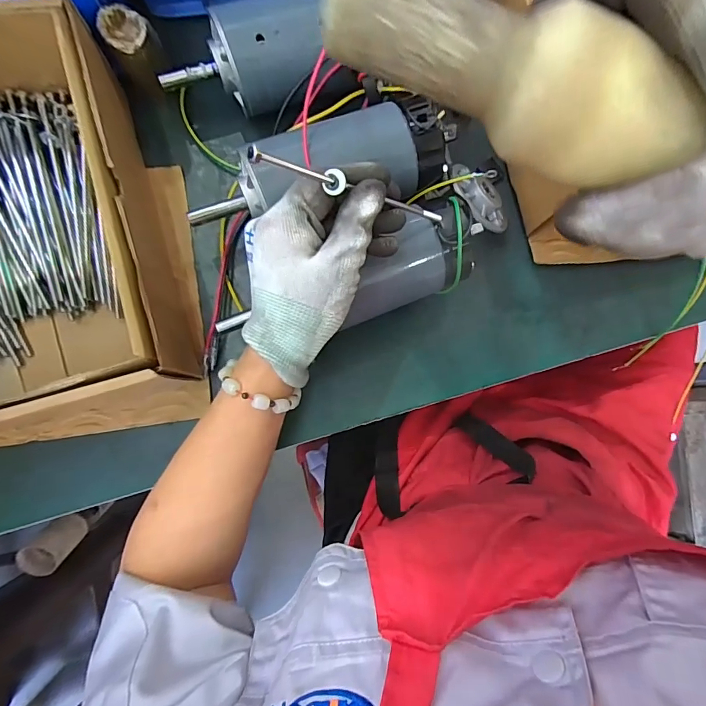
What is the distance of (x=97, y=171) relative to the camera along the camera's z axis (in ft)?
0.969

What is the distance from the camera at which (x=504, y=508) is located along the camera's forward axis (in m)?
0.282

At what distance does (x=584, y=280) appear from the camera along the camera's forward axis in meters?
0.404

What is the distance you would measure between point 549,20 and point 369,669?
26.9 centimetres

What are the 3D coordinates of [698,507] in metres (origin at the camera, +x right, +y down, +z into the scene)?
(0.896, 0.401, 0.967)

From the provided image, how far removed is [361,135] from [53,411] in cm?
33.6

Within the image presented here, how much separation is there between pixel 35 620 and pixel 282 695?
0.783 m

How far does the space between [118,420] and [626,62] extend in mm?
392

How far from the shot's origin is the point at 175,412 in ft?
1.238

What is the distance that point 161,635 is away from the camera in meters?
0.245

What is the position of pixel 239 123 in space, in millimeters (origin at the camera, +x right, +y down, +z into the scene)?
(-99, -205, 410)

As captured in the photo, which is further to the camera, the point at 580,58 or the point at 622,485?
the point at 622,485

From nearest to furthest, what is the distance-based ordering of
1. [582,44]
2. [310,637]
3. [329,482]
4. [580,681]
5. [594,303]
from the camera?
[582,44] → [580,681] → [310,637] → [594,303] → [329,482]

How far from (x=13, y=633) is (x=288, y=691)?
0.768m

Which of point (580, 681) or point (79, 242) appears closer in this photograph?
point (580, 681)

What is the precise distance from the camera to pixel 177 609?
0.257 meters

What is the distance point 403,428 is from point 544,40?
1.238 ft

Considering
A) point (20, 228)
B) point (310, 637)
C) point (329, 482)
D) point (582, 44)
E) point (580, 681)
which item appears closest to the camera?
point (582, 44)

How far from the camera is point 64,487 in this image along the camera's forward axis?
0.555 meters

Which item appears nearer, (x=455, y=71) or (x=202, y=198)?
(x=455, y=71)

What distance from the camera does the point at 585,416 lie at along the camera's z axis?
1.610ft

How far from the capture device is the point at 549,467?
393 millimetres

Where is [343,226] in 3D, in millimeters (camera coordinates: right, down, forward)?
(-3, -74, 256)
